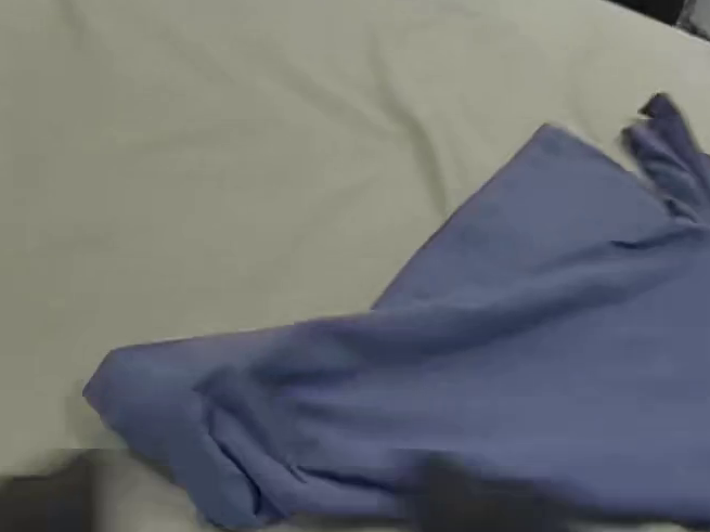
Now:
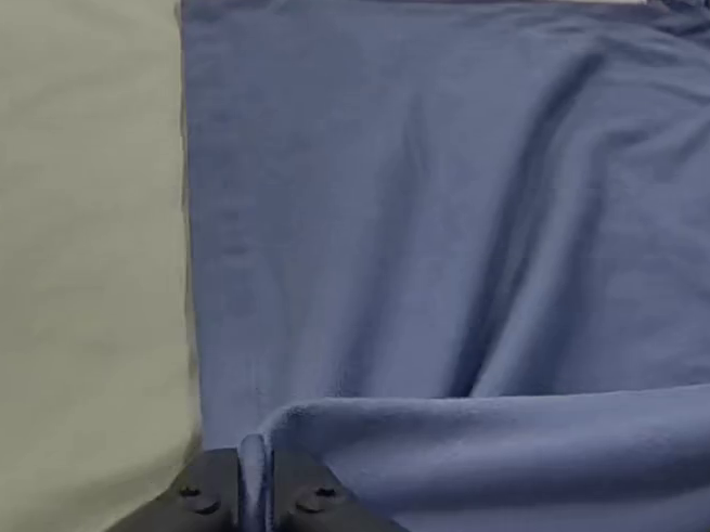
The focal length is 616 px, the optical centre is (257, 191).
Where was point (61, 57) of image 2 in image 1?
[165, 105]
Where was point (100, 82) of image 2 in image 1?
[204, 143]
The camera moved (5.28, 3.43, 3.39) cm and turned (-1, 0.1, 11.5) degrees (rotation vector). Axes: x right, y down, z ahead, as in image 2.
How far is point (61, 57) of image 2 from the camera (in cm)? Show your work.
Match in image 1: (165, 105)
Lens distortion: too large to triangulate
Depth ≈ 38.5 cm
